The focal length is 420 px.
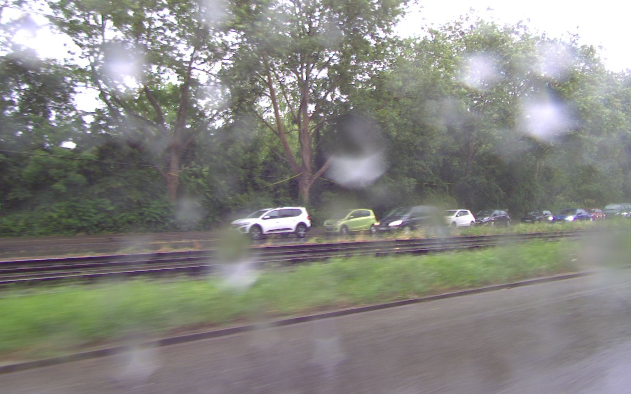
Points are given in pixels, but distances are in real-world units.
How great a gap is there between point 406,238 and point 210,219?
13.2 metres

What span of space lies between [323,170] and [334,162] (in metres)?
1.93

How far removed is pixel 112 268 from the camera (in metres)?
8.17

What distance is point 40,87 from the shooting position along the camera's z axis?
98.7 feet

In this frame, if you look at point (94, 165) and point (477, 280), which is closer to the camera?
point (477, 280)

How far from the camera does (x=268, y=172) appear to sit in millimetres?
32084

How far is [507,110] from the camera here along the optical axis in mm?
40373

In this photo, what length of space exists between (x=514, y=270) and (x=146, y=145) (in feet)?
70.8

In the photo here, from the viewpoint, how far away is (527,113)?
3682 centimetres

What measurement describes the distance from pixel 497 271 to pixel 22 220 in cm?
2120

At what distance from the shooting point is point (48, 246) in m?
20.2

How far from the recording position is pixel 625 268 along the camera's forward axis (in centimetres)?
1068

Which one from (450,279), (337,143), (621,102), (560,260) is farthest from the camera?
(621,102)

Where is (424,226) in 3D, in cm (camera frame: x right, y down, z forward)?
(480, 127, 1896)

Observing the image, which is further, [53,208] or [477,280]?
[53,208]

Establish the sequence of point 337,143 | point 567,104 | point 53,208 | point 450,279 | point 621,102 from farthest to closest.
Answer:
1. point 621,102
2. point 567,104
3. point 337,143
4. point 53,208
5. point 450,279

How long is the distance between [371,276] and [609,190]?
234 ft

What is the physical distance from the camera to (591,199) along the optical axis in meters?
64.6

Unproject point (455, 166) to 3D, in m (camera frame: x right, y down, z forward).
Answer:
(13.58, -2.89, 42.13)

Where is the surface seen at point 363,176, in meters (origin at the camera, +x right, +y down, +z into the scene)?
(3.52, -1.50, 31.87)

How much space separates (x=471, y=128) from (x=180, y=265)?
40.2m

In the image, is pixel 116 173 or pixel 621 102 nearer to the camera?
pixel 116 173

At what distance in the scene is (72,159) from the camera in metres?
21.1
